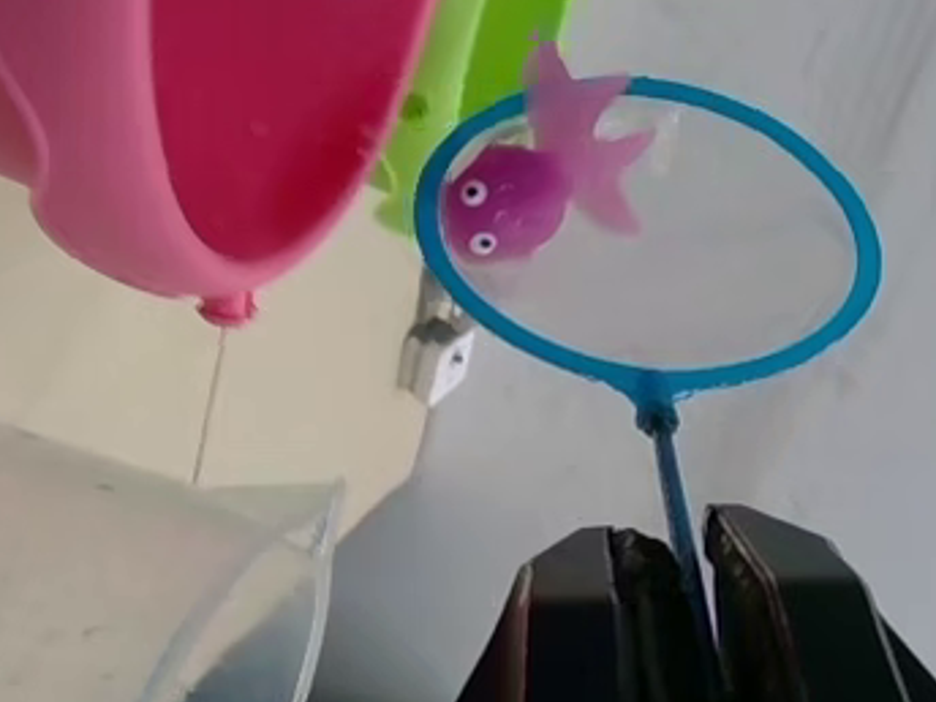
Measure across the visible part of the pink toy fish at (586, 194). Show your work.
Actual span: about 2.4 cm
Opposite edges: (512, 145), (634, 227)
Span in pixels = sqrt((634 - 512)^2 + (227 - 145)^2) = 147 px
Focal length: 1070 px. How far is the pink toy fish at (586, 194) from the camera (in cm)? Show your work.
Distance = focal length * actual span / span in pixels = 1070 * 2.4 / 147 = 17.5 cm
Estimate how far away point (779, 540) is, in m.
0.08
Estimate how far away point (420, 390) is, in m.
0.71
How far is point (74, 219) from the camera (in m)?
0.14
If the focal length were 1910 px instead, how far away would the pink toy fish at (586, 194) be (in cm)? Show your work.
Distance = focal length * actual span / span in pixels = 1910 * 2.4 / 147 = 31.2 cm
